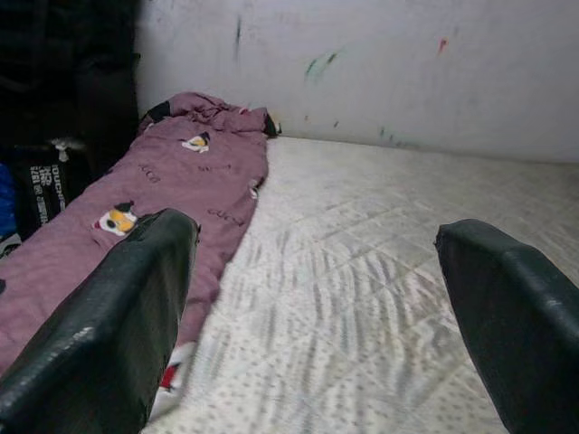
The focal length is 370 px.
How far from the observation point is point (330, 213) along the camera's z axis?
960 mm

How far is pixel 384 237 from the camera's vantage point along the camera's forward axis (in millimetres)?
880

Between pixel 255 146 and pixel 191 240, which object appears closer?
pixel 191 240

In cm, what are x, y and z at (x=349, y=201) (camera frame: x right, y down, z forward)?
(16.5, -3.3, 103.1)

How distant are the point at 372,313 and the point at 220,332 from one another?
0.876 ft

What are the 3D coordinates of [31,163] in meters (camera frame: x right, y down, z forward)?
(-0.853, -0.164, 1.208)

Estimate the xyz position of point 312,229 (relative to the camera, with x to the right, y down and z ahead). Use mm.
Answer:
(52, 39, 886)

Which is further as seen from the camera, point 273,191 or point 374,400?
point 273,191

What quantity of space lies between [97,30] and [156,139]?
339 mm

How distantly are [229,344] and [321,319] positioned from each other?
162 mm

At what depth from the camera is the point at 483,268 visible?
0.080 metres

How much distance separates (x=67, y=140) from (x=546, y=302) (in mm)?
1378

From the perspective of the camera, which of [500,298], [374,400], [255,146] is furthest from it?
[255,146]

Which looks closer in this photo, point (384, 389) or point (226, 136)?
point (384, 389)

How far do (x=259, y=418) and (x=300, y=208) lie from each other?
1.871 feet

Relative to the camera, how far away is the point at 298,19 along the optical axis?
1297 millimetres

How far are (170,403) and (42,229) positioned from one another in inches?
21.32

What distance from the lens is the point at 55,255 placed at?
699 millimetres

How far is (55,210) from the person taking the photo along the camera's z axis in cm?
126.7

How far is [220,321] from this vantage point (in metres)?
0.614

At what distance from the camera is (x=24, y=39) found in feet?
3.224

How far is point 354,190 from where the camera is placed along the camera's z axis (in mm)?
1092

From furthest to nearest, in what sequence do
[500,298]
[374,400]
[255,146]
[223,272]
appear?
[255,146] → [223,272] → [374,400] → [500,298]
